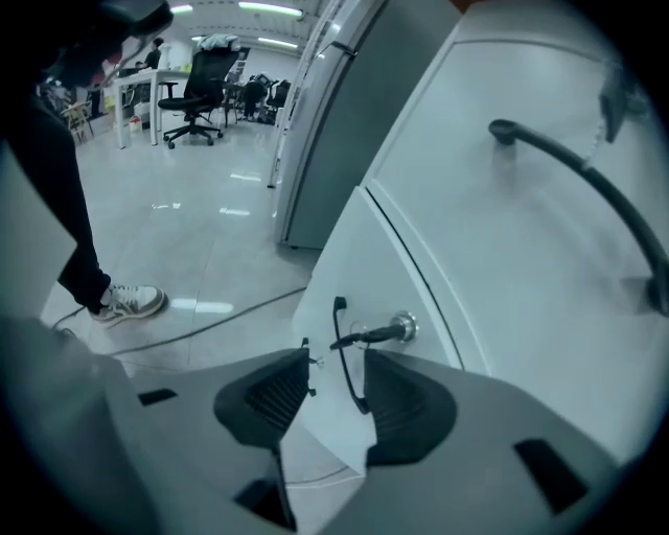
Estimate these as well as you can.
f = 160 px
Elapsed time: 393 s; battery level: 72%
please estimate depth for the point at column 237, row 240 Around 24.0 in
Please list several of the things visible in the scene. Office chair, white table, shoe, cable, cabinet handles, gripper jaws
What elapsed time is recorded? 393 s
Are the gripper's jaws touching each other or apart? The gripper's jaws are apart, with a gap between them.
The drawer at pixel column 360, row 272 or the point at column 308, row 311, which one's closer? The drawer at pixel column 360, row 272
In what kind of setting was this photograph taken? It was taken in an indoor, office-like workspace with a glossy tiled floor.
